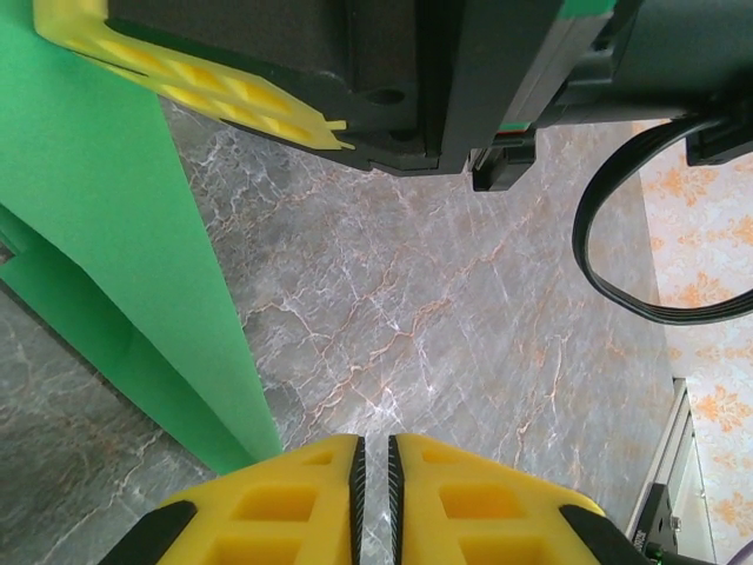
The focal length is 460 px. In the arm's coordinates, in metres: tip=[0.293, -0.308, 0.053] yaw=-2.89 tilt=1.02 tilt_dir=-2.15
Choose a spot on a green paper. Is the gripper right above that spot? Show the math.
Green paper: pixel (113, 264)
Going straight down, the gripper lands at: (267, 436)
Gap right in the image ≈ -0.040 m
Gap up in the image ≈ 0.038 m
Image right, in the arm's axes = (cos(yaw), sin(yaw)) = (cos(-2.89), sin(-2.89)) = (-0.969, -0.249)
Image up, in the arm's axes = (-sin(yaw), cos(yaw)) = (0.249, -0.969)
Move = gap right × image right + gap up × image up = -0.040 × (-0.969, -0.249) + 0.038 × (0.249, -0.969) = (0.048, -0.027) m
New position = tip + move = (0.293, -0.308) + (0.048, -0.027) = (0.341, -0.335) m
Distance to move = √(0.048² + (-0.027)²) = 0.055 m
Lined up (within 0.02 m)? 0.055 ≥ 0.02, so no
